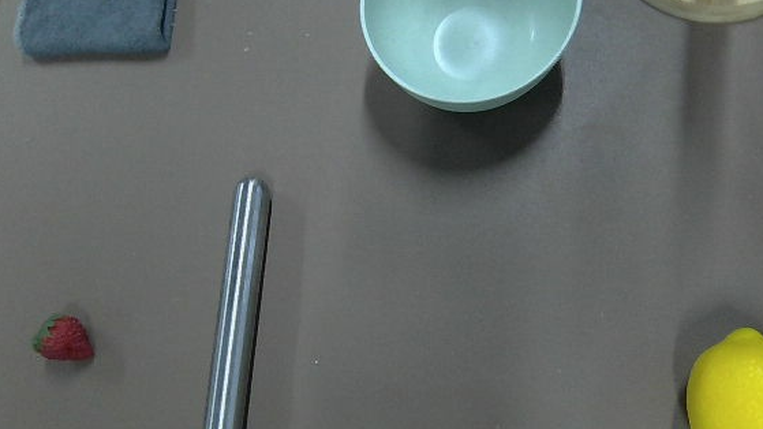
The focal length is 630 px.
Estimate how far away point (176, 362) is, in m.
0.436
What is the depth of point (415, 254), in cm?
42.1
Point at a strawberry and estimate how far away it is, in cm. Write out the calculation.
Pixel: (60, 338)
Endpoints: (63, 314), (63, 360)
Size in the image = 360 - 314 = 46 px
Physical size ~ 3.1 cm
Depth = focal length * physical size / size in the image = 630 * 3.1 / 46 = 42.5 cm
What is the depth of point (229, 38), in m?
0.465
